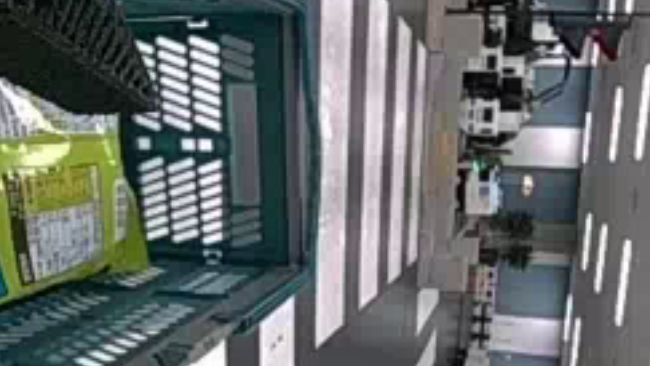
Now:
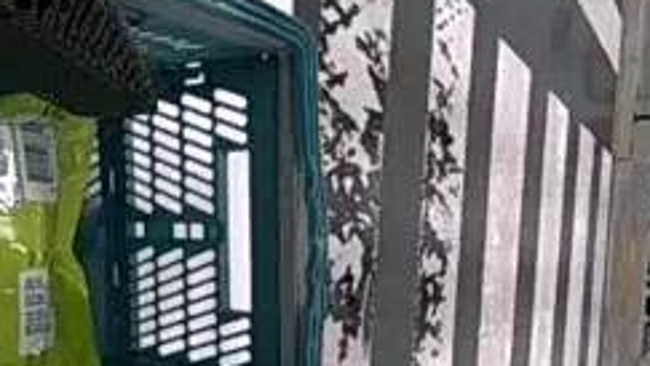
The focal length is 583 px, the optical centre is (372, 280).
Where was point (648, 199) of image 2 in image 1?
[457, 91]
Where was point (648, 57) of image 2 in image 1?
out of view
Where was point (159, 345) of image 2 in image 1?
[172, 235]
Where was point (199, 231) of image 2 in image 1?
[207, 144]
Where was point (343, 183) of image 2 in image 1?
hidden
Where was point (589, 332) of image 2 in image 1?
[410, 218]
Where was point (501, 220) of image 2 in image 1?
[333, 113]
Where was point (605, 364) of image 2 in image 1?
[424, 247]
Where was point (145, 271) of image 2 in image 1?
[156, 176]
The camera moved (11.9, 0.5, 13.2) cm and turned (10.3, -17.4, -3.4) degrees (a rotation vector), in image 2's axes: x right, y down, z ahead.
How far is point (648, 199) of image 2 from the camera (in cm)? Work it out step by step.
In image 1: (457, 91)
Lens distortion: small
Without the rotation = (457, 91) rotated by (-10.3, 17.4, 3.4) degrees = (654, 201)
Disparity in x = 654 - 648 = 6 px, too small to triangulate
Estimated depth: about 707.4 cm
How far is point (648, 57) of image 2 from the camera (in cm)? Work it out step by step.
In image 1: out of view, so can't triangulate
Estimated depth: about 670.3 cm
